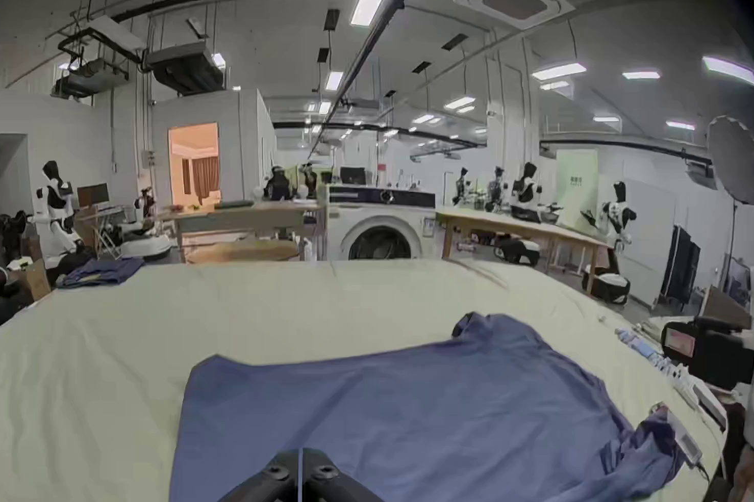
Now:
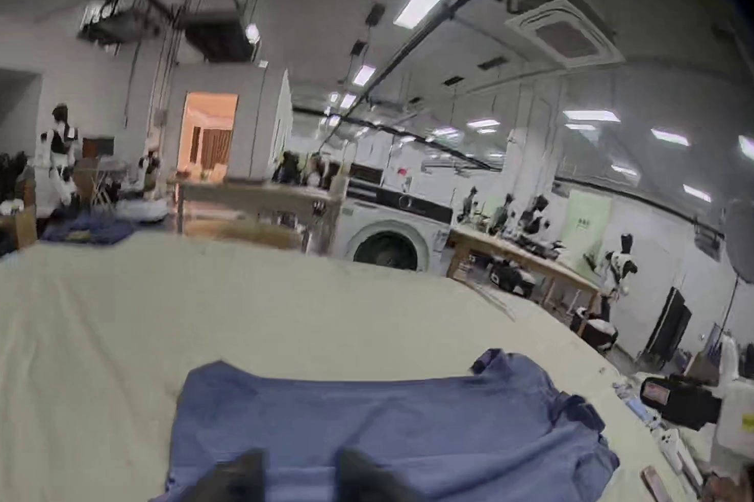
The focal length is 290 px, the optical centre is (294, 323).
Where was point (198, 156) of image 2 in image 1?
[191, 187]
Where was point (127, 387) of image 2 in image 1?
[145, 387]
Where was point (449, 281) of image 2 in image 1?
[437, 261]
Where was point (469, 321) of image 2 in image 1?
[455, 294]
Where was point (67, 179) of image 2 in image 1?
[69, 230]
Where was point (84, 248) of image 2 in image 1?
[97, 288]
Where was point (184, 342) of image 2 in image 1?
[189, 349]
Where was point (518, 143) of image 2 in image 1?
[497, 115]
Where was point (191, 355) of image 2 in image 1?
[195, 356]
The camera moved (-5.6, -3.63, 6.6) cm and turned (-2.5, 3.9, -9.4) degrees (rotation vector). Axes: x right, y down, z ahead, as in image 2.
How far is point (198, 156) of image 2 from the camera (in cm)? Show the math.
Match in image 1: (191, 187)
Lens distortion: too large to triangulate
Estimated depth ≈ 543.4 cm
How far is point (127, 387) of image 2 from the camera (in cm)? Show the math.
Match in image 1: (145, 387)
Lens distortion: too large to triangulate
Estimated depth ≈ 29.7 cm
